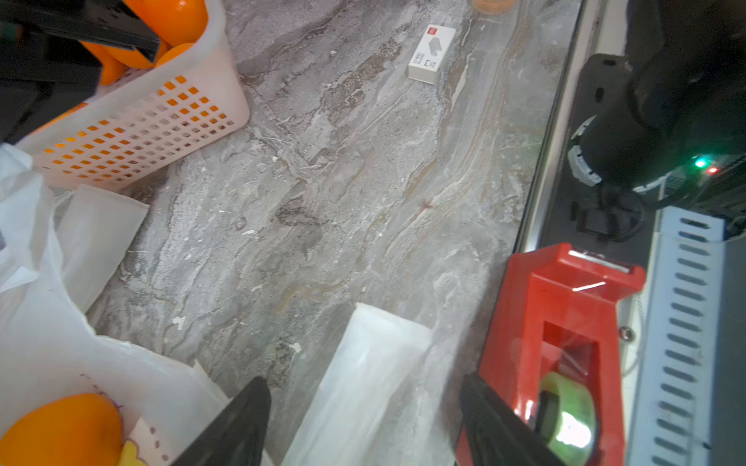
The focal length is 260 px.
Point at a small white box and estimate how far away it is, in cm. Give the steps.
Location: (431, 54)
Endpoints: (416, 47), (443, 58)
Size in pixels = sqrt((443 - 416)^2 + (58 - 47)^2) = 29 px
Real size: about 3.1 cm
Distance from the camera = focal length * real size / size in pixels = 260 * 3.1 / 29 = 27.8 cm
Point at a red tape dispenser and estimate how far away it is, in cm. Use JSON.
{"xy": [565, 314], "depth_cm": 15.9}
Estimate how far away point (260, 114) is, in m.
0.303
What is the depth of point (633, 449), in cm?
17.2
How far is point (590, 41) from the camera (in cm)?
26.3
